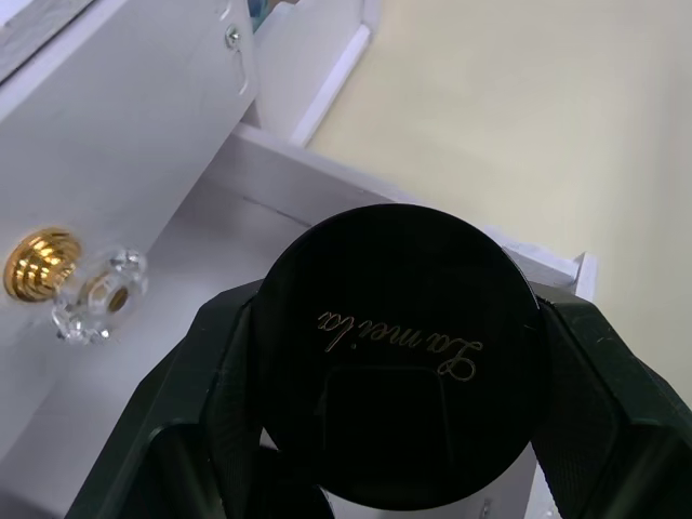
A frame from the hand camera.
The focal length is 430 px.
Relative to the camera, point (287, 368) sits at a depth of 72 millimetres.
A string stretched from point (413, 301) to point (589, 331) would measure 28 millimetres.
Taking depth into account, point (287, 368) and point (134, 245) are 52 millimetres apart.
